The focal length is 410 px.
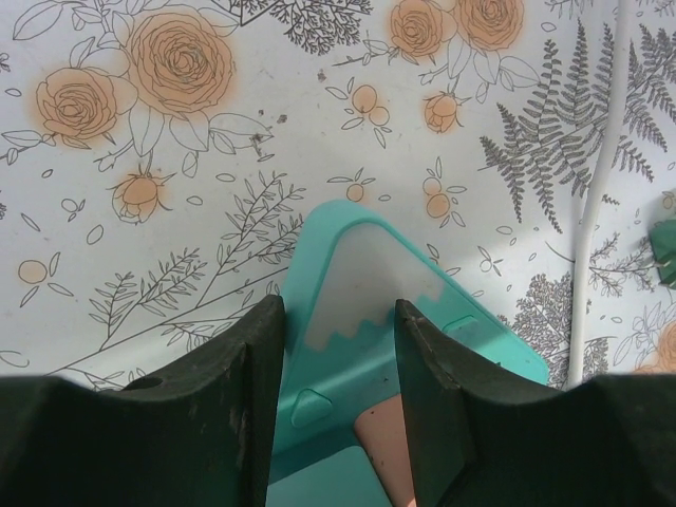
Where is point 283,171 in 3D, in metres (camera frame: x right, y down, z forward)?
(-0.022, -0.036, 0.179)

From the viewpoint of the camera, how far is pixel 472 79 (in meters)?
0.201

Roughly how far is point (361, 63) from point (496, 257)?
11.7cm

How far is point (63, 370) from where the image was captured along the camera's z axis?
0.162 meters

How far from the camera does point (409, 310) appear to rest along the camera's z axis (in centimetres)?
12.7

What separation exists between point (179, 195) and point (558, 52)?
0.666ft

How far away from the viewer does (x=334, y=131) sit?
184 mm

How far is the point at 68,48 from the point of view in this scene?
15.2 cm

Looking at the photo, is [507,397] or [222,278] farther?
[222,278]

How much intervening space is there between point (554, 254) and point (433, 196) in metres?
0.081

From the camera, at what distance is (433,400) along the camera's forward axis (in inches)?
3.31

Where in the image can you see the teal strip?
(329, 217)

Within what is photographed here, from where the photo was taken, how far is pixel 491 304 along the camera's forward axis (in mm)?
217

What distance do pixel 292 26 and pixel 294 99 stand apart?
30 millimetres

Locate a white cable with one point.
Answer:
(593, 211)

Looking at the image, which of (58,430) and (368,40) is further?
(368,40)

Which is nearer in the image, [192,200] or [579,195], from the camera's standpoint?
[192,200]

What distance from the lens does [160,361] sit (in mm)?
172

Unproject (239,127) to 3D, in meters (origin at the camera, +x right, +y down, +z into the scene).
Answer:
(-0.039, -0.053, 0.172)
